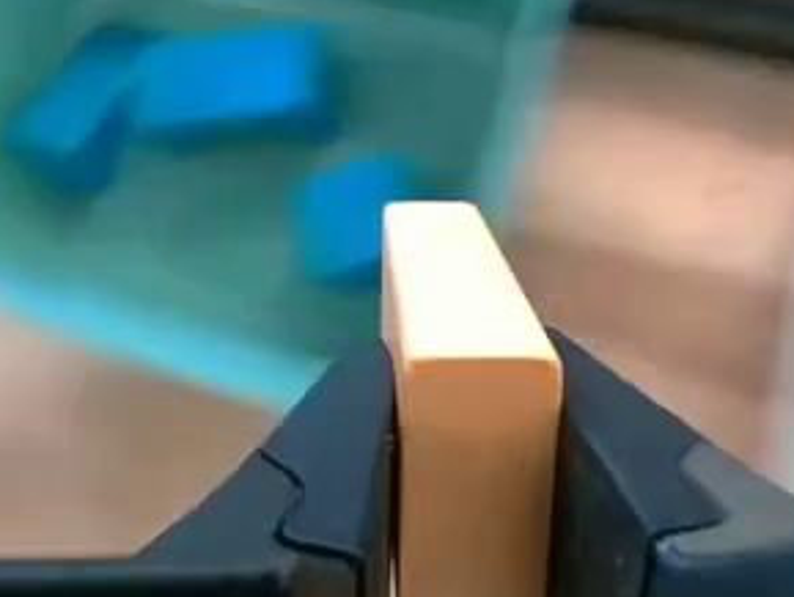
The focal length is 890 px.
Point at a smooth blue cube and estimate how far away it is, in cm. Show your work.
Position in the image: (344, 193)
Edges: (355, 160), (355, 287)
Apparent size = 287 - 160 = 127 px
Real size ≈ 3.8 cm
Distance = focal length * real size / apparent size = 890 * 3.8 / 127 = 26.6 cm
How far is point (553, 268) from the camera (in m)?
0.281
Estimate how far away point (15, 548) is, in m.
0.306
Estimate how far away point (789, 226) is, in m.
0.262
